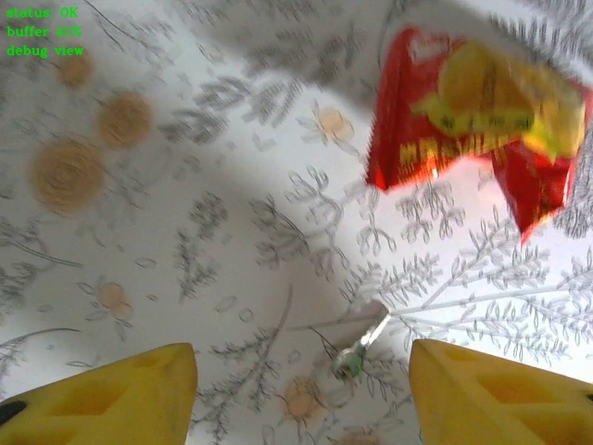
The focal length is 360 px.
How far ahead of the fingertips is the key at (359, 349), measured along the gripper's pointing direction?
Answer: 6.0 centimeters.
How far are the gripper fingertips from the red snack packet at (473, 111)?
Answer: 10.3 centimeters.
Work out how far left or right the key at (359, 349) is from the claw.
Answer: Right: 2.8 centimeters.
